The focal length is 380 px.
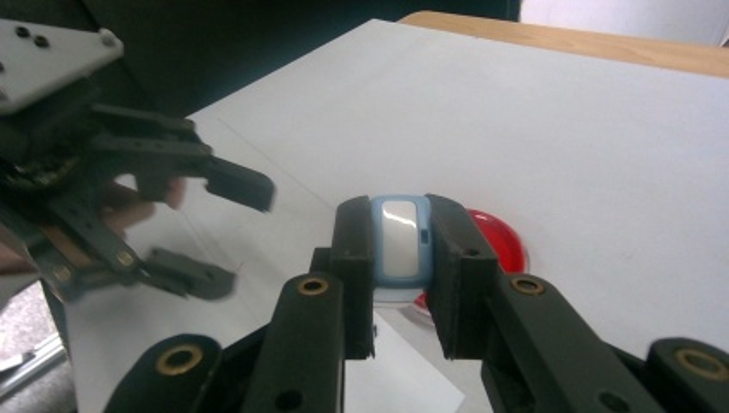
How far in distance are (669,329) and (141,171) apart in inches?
11.05

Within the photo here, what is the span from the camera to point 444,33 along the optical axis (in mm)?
484

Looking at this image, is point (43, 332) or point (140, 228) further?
point (43, 332)

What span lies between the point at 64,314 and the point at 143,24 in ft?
2.995

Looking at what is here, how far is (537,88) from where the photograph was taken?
13.73 inches

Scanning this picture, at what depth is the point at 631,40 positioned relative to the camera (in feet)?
1.350

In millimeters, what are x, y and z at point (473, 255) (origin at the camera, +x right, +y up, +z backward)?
(22, -10, -74)

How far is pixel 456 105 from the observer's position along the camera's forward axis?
357mm

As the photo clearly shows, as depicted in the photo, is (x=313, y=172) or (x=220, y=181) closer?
(x=220, y=181)

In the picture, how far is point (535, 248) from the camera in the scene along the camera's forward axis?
22.7cm

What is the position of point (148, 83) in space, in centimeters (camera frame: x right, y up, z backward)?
(-58.9, 33.5, -101.7)

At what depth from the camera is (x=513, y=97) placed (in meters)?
0.347

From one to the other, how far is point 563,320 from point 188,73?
1.182 metres

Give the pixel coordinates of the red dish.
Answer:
(499, 241)

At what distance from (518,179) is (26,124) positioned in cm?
28.4

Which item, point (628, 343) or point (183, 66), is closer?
point (628, 343)

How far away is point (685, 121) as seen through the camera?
27.5cm

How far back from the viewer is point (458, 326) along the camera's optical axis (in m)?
0.077
